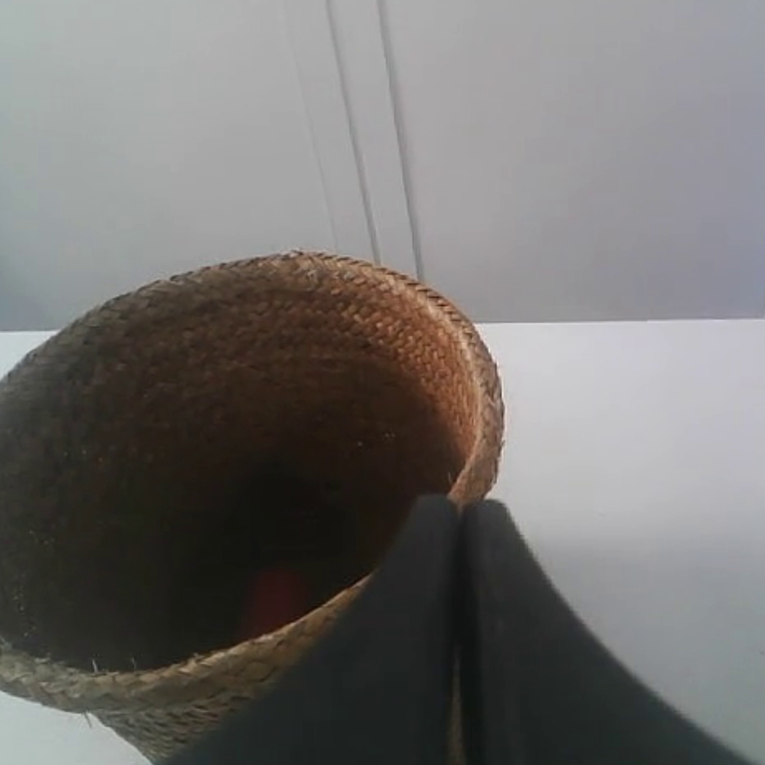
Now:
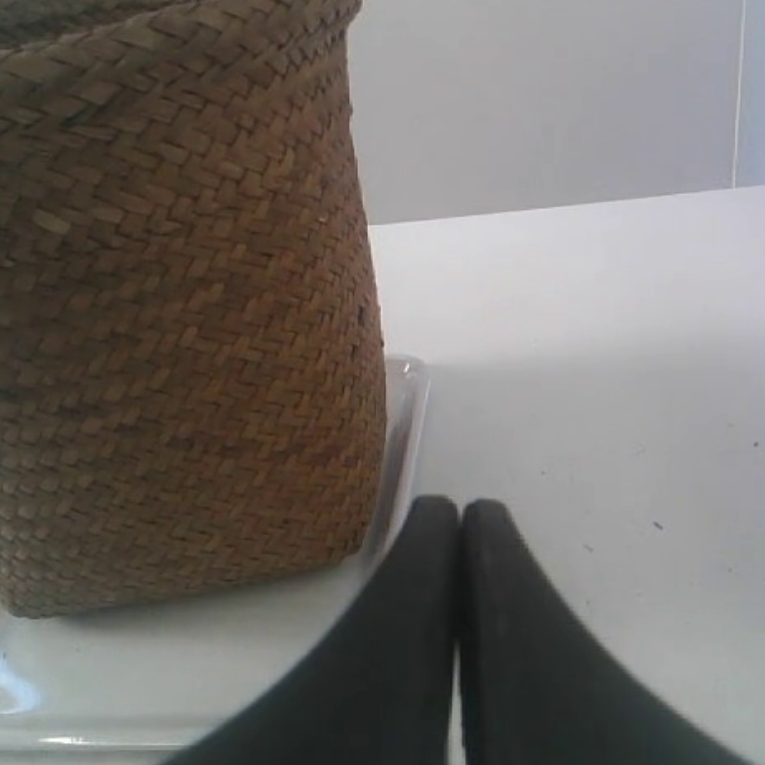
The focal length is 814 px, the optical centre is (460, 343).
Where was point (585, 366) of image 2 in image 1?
[642, 558]
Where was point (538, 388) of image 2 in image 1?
[601, 580]
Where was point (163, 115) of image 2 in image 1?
hidden
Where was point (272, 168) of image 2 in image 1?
hidden
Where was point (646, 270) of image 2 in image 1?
[699, 431]
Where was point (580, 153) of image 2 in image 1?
[637, 187]
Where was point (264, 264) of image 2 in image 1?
hidden
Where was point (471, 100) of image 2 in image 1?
[534, 136]
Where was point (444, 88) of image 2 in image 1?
[509, 124]
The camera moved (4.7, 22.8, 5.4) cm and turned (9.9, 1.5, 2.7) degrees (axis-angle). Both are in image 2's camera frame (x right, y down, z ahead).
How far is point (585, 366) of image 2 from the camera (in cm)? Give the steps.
Same point in image 1: (642, 558)
Lens distortion: small
With the camera's turn undone = (642, 558) rotated by (-9.9, -1.5, -2.7) degrees = (644, 706)
Shift in y = 706 − 366 = 340 px
Pixels from centre = 706 − 343 = 363 px
Depth = (focal length × move down − pixels from centre × move ahead) ÷ shift = (814 × 22.8 − 363 × 5.4) ÷ 340 = (18559.2 − 1960.2) ÷ 340 = 16599 ÷ 340 = 48.8 cm
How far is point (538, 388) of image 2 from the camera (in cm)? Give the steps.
Same point in image 1: (601, 580)
Lens distortion: small
With the camera's turn undone = (601, 580) rotated by (-9.9, -1.5, -2.7) degrees = (603, 734)
Shift in y = 734 − 388 = 346 px
Pixels from centre = 734 − 343 = 391 px
Depth = (focal length × move down − pixels from centre × move ahead) ÷ shift = (814 × 22.8 − 391 × 5.4) ÷ 346 = (18559.2 − 2111.4) ÷ 346 = 16447.8 ÷ 346 = 47.5 cm
